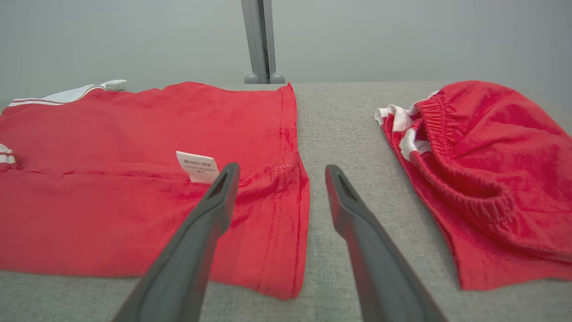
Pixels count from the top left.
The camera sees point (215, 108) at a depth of 24.7 centimeters.
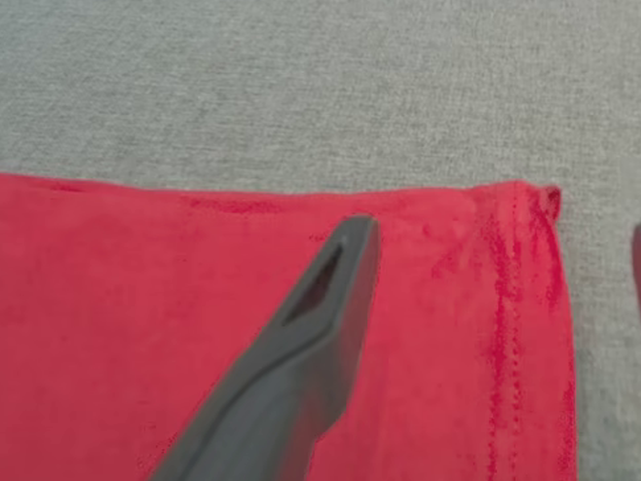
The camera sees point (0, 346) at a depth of 16.2 centimeters.
